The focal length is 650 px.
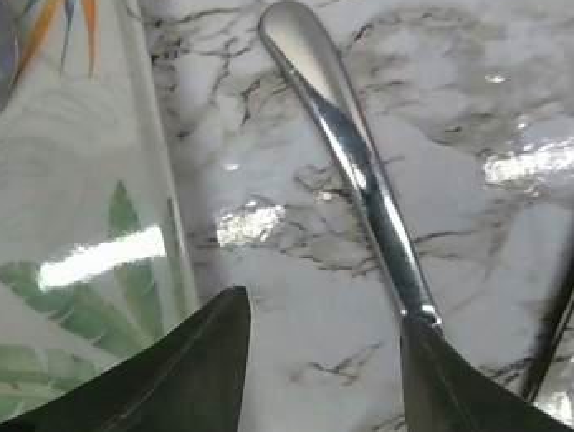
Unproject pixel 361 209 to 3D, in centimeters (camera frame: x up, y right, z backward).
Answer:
(0.2, 2.5, -21.5)

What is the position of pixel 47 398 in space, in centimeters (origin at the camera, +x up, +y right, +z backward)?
(-6.4, -8.3, -23.0)

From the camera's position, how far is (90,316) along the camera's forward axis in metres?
0.23

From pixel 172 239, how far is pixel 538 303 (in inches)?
4.93

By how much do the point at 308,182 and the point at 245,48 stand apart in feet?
0.16

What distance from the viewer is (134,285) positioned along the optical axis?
0.22m

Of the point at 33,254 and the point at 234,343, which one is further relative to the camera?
the point at 33,254

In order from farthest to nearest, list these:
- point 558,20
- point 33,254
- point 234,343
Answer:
point 33,254
point 558,20
point 234,343

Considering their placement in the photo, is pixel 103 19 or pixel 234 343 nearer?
pixel 234 343

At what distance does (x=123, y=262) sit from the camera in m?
0.22

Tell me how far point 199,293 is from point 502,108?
119 mm

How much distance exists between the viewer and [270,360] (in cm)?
22.5

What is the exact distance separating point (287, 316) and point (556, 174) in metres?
0.10

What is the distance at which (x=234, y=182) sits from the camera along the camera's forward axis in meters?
0.22

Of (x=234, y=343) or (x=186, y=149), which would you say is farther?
(x=186, y=149)

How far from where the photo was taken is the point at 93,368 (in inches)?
8.94

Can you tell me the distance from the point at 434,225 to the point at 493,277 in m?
0.03

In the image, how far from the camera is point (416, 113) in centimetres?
21.2

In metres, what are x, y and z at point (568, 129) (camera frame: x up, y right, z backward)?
(0.028, 0.092, -0.206)

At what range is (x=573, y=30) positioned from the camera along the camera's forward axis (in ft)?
0.67

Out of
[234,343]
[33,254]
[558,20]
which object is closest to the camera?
[234,343]

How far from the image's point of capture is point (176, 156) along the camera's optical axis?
0.731 feet

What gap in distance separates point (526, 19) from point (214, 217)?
0.397 ft
